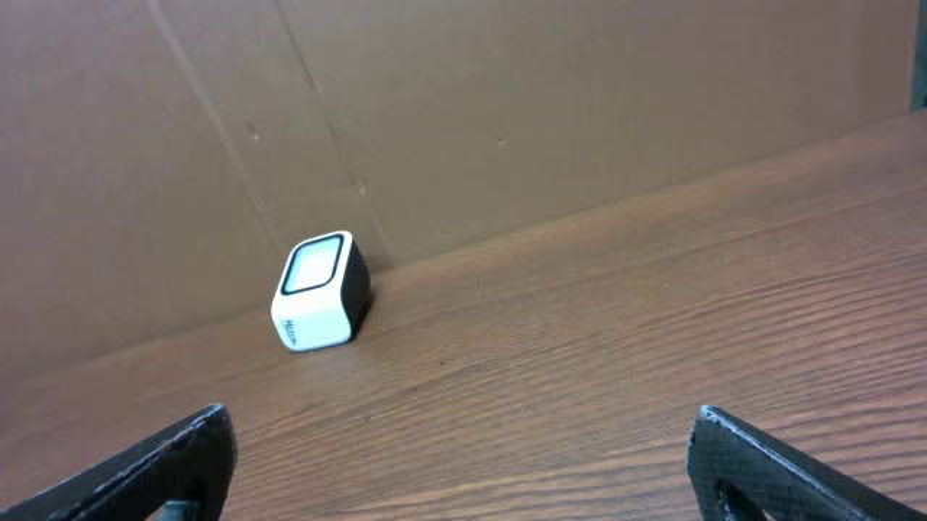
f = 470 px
(1) Is the gripper to the left of the scanner in the image?
Solution: no
